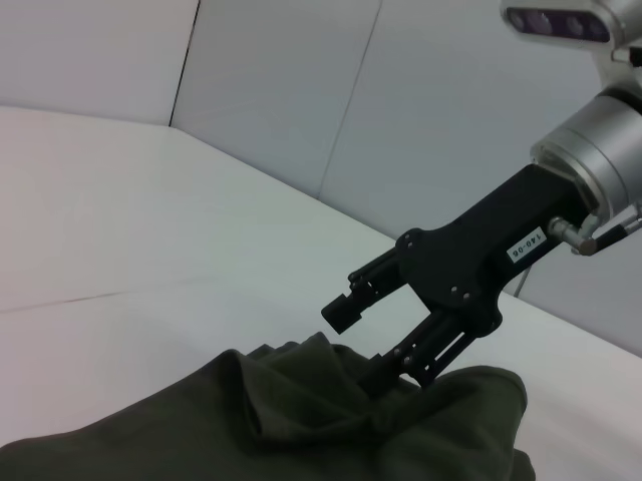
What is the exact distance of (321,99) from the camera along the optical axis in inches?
42.35

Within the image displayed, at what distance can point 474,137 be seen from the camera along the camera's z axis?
0.931 metres

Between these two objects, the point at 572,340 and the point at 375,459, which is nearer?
the point at 375,459

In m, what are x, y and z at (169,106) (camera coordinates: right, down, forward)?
(-0.295, -0.281, 1.249)

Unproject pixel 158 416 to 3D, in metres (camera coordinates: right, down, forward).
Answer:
(-0.097, 0.108, 0.386)

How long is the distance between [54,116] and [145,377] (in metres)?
0.745

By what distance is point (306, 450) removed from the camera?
391 millimetres

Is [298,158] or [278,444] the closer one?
[278,444]

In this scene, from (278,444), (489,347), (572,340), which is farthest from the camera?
(572,340)

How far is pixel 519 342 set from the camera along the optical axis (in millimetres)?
729

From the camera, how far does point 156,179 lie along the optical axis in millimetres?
883

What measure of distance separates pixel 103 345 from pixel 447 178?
654 mm

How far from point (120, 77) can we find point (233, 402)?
89.4 cm

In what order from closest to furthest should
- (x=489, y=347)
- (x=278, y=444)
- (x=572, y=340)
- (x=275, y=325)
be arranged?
(x=278, y=444) < (x=275, y=325) < (x=489, y=347) < (x=572, y=340)

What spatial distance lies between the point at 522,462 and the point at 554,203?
0.747 feet

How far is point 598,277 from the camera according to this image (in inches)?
33.47

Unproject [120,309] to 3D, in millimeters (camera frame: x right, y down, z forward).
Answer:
(-158, 53, 501)

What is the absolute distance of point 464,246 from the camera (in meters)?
0.365

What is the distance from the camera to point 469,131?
0.936m

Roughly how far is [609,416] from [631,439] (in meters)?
0.036

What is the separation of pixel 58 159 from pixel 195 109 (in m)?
0.456

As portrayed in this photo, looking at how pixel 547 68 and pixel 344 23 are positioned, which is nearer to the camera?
pixel 547 68

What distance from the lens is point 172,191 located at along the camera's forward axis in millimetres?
854
